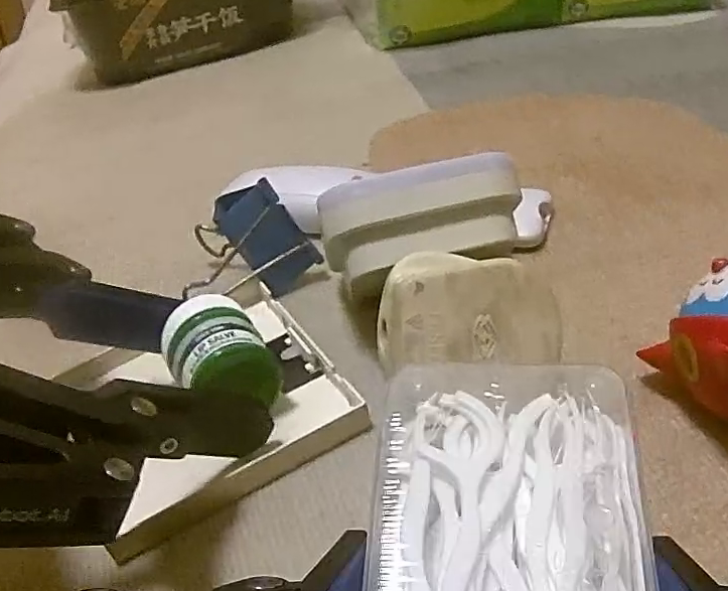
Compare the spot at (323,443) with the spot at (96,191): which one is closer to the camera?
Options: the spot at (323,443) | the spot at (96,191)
the spot at (323,443)
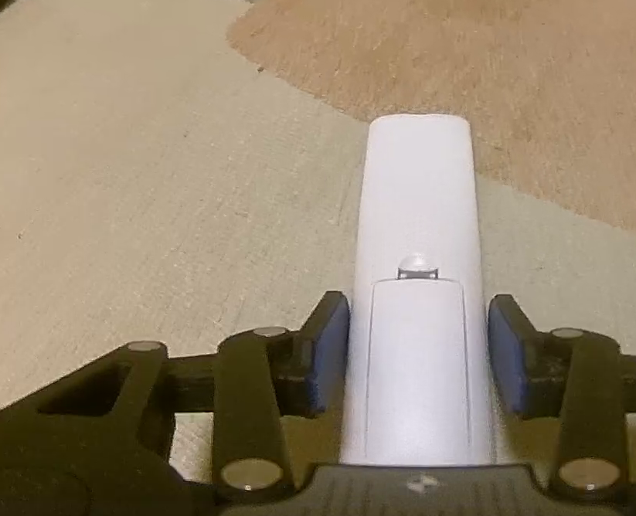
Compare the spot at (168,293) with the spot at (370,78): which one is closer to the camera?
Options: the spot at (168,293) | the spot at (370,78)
the spot at (168,293)
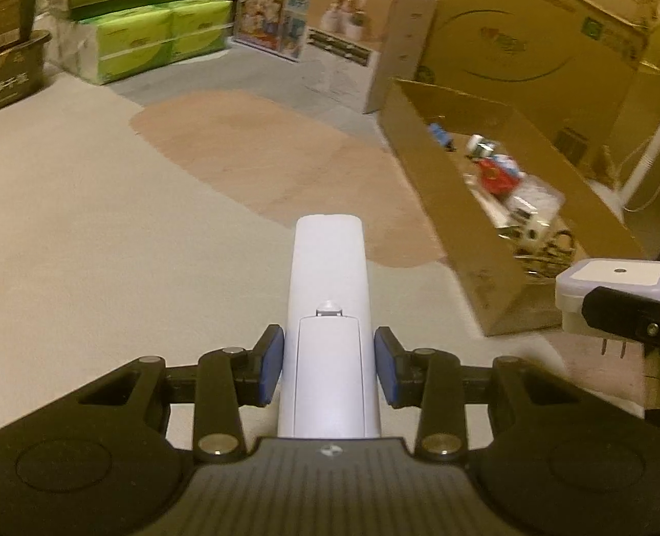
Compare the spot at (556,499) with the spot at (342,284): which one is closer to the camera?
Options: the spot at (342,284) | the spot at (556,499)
the spot at (556,499)
